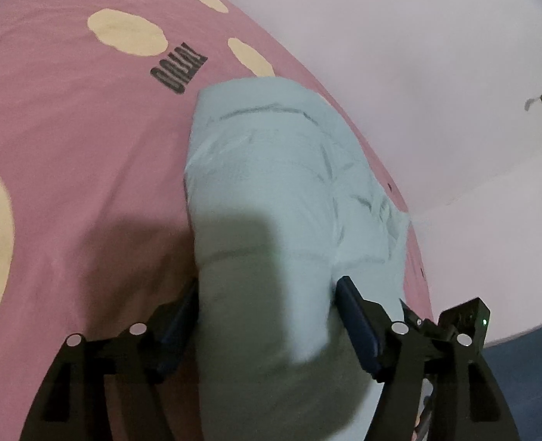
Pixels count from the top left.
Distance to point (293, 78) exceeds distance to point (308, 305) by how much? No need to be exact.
Roughly 13 inches
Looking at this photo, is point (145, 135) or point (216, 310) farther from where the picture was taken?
Point (145, 135)
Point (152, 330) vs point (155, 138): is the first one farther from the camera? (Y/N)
N
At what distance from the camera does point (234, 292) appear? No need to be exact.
Roughly 4 inches
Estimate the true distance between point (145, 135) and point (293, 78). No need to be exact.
Roughly 15 inches
